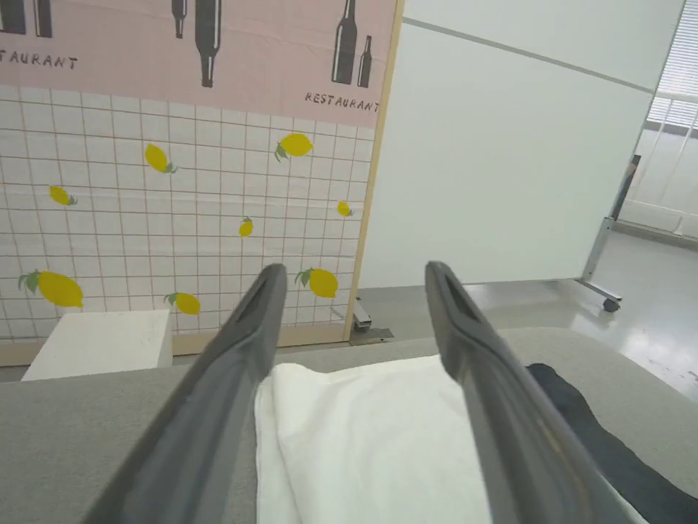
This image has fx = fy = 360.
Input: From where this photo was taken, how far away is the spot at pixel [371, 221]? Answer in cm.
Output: Around 112.6 cm
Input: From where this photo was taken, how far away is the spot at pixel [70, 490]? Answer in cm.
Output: Around 26.2 cm
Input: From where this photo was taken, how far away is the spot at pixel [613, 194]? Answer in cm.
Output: Around 142.0 cm
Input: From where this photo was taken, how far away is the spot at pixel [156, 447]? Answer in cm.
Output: Around 6.1 cm
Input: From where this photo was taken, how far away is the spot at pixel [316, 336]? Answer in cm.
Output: Around 104.3 cm
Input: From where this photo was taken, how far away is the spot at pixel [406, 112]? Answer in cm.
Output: Around 101.8 cm
